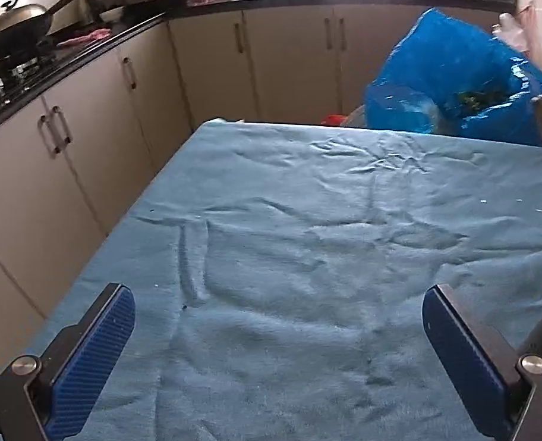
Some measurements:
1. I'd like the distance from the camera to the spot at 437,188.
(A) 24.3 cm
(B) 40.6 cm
(B)
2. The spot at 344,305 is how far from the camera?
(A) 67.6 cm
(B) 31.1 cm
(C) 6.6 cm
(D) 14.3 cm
(B)
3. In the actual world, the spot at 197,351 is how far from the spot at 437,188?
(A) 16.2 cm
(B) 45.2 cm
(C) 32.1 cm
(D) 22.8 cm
(C)
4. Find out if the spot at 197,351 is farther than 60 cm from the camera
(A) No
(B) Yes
(A)
